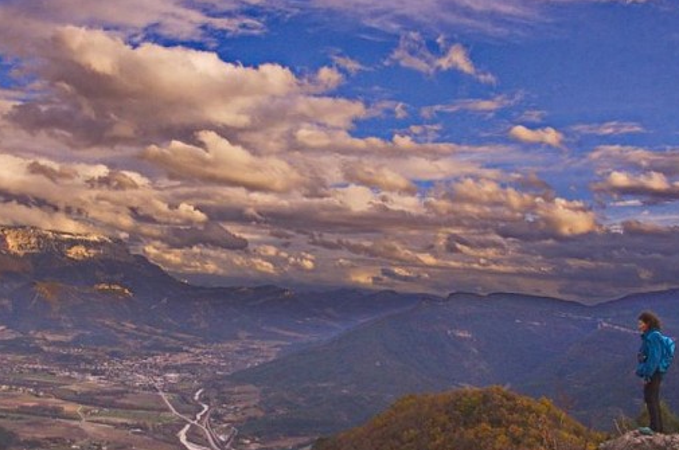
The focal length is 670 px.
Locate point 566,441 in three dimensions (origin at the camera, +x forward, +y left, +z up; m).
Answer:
(17.43, -5.90, -5.65)

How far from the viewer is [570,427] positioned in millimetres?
49068

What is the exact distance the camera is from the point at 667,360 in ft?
64.2

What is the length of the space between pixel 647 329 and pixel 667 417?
25.1 metres

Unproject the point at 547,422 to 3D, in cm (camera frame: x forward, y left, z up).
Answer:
(5063, -1571, -1500)

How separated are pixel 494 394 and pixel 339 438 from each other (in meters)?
20.4

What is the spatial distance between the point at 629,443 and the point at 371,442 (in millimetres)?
54130

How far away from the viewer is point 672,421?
4100 cm

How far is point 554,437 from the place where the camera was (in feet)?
50.9

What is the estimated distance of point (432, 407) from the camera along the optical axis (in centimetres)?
7190

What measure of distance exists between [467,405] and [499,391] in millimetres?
4373

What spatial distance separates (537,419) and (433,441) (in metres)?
9.81

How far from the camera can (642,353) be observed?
19980 mm

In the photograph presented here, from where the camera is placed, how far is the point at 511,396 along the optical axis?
226ft

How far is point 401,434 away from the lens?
222 ft

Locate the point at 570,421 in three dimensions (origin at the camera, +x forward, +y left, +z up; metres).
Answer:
(50.21, -17.28, -14.76)

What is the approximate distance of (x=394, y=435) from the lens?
6939cm

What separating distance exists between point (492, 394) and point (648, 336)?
169 ft
